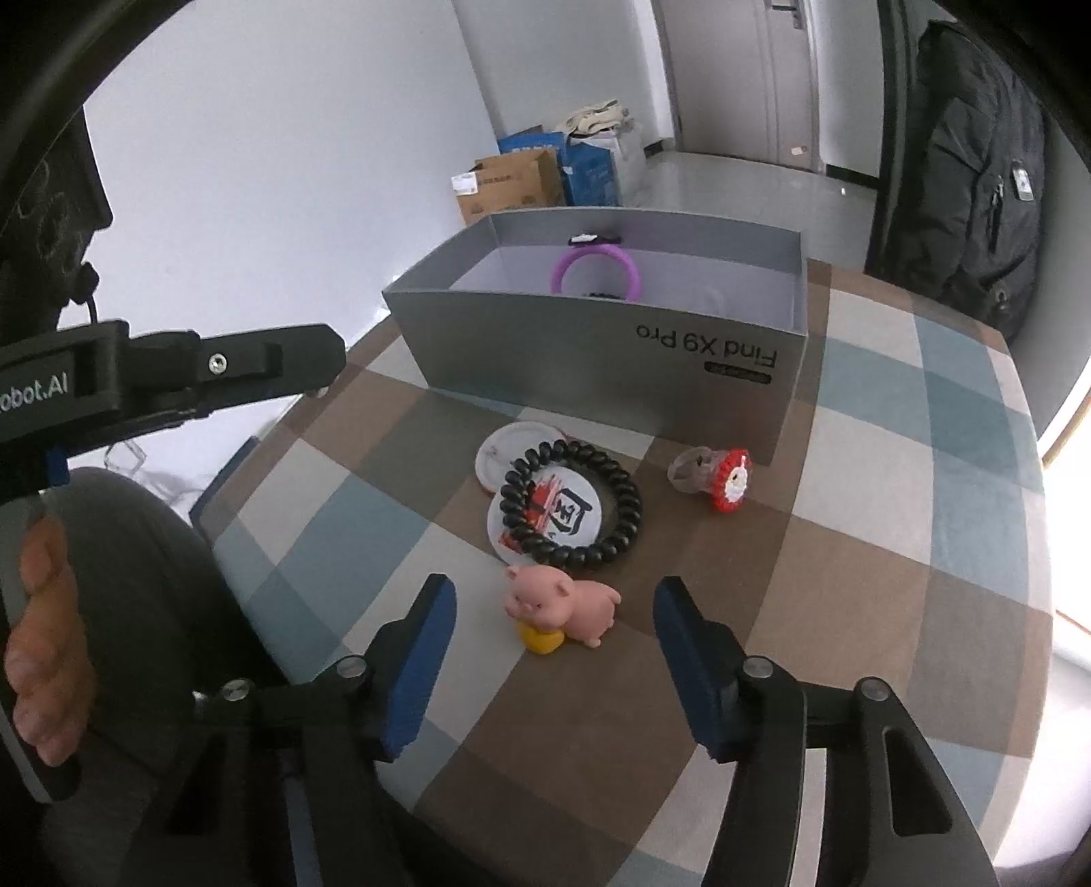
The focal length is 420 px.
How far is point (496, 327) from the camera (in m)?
0.161
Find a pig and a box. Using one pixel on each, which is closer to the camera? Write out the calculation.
Pig: at (563, 608), depth ≈ 11.6 cm
Box: at (601, 355), depth ≈ 14.9 cm
Comparison: 11.6 < 14.9
Closer: pig
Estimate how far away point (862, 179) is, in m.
1.331
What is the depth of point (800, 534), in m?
0.132
